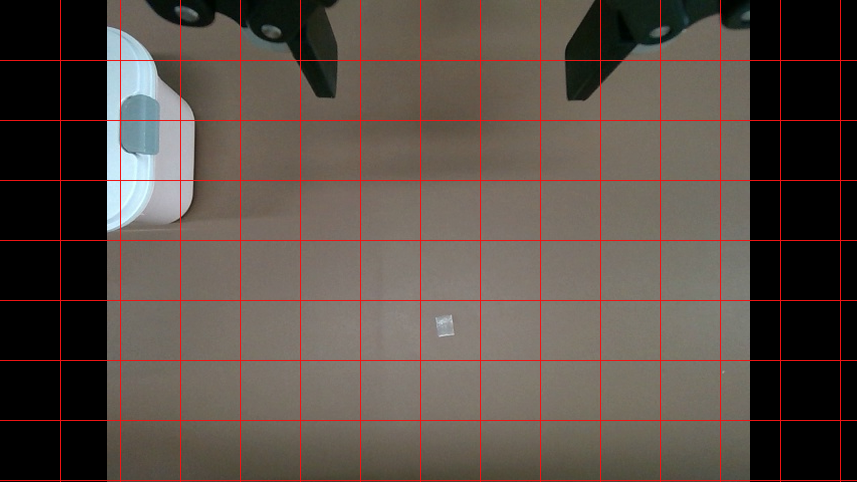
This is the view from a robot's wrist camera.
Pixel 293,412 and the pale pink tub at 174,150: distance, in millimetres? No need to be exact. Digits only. 370
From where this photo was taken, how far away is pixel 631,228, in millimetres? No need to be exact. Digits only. 549
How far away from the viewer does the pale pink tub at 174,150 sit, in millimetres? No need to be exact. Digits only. 486
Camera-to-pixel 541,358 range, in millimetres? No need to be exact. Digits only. 526
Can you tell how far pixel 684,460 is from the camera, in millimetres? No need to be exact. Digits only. 517
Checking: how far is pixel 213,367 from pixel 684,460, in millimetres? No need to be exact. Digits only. 641
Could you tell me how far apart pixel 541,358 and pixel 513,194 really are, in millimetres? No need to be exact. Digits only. 229
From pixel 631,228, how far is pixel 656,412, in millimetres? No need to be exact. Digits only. 252
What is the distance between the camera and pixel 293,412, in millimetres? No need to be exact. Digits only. 511
